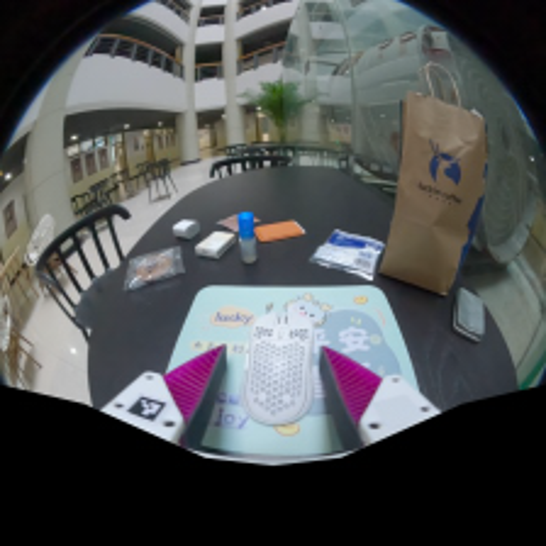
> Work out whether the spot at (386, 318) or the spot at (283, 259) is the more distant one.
the spot at (283, 259)
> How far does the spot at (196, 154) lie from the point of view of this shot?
approximately 6401 mm
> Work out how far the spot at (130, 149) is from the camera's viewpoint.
approximately 4653 mm
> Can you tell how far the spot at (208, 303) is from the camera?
approximately 279 mm
